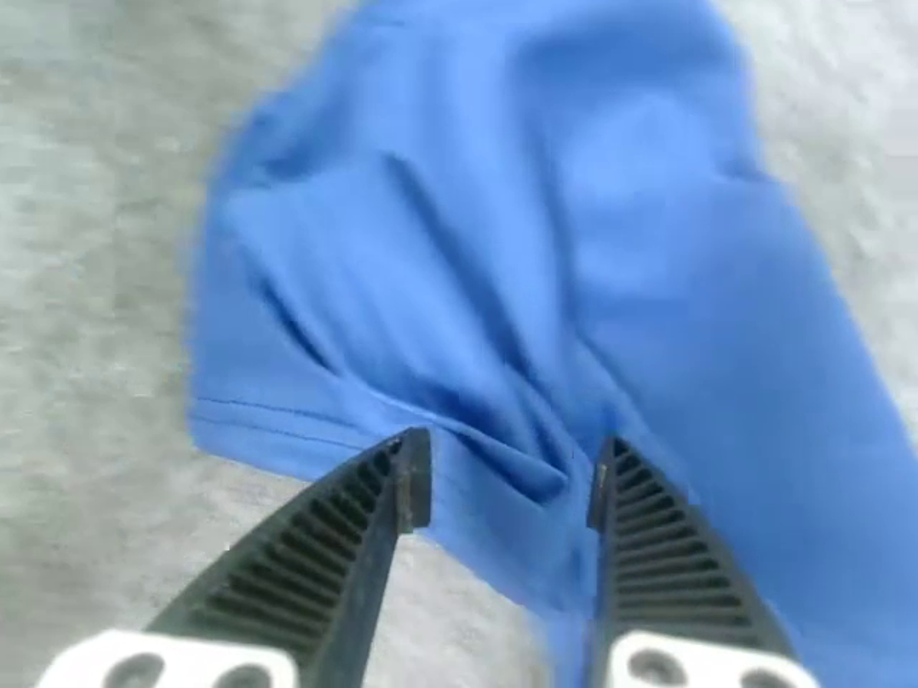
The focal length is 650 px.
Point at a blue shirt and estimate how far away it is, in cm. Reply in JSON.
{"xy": [501, 257], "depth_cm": 16.3}
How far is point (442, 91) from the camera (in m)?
0.162
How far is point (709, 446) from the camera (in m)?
0.193
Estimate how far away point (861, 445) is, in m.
0.198
